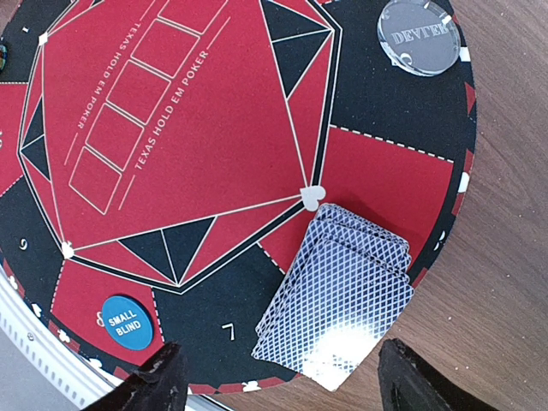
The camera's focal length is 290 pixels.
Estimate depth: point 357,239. Maybe 156 mm.
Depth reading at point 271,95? Estimated at 175 mm.
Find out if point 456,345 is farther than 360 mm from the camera no
